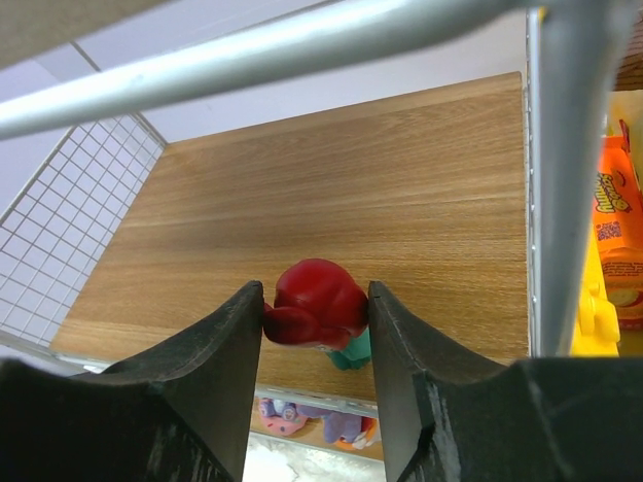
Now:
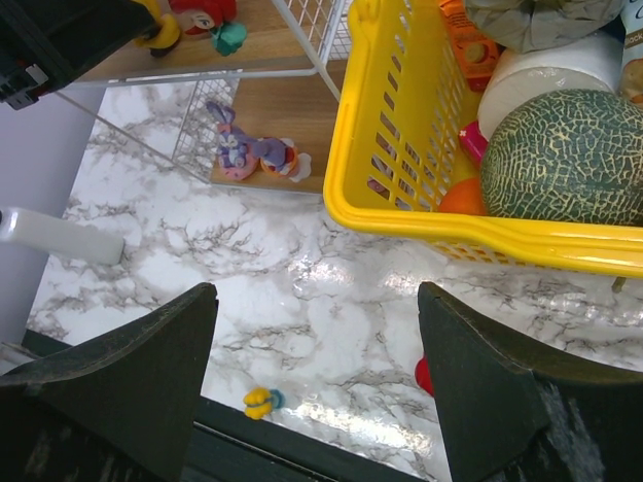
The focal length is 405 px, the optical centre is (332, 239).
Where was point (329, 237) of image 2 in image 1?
out of view
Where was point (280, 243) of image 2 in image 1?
out of view
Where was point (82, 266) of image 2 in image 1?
out of view
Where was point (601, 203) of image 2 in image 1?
out of view
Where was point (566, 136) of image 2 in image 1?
out of view
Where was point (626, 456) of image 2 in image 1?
on the gripper
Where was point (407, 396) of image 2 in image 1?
out of view
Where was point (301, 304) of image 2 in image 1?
out of view
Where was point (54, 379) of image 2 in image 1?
on the gripper
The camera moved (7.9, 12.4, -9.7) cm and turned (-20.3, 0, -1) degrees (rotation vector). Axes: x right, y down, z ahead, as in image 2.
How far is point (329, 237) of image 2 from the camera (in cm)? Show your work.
In image 1: out of view, so can't triangulate
Estimated depth ~ 49.6 cm
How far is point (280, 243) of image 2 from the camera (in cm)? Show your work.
In image 1: out of view, so can't triangulate
Estimated depth ~ 52.2 cm
